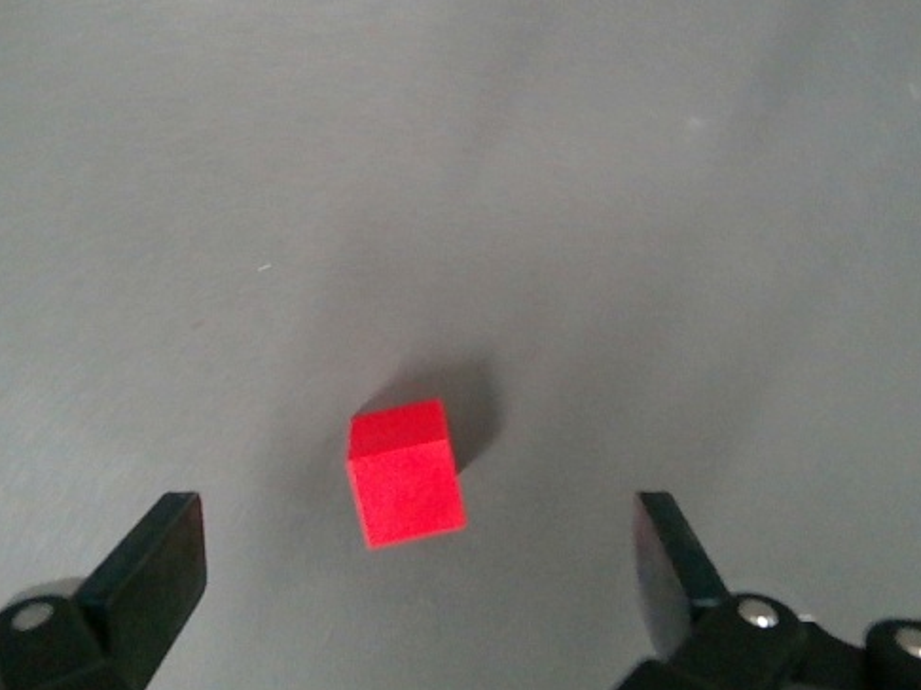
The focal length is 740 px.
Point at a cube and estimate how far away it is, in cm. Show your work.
Pixel: (408, 476)
Endpoints: (389, 409), (416, 538)
Size in pixels = √((416 − 389)² + (538 − 409)²) = 132 px
Real size ≈ 4.7 cm
Depth = focal length × real size ÷ size in pixels = 740 × 4.7 ÷ 132 = 26.3 cm
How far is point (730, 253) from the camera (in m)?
0.276
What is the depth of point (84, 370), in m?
0.265
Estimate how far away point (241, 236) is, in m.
0.260
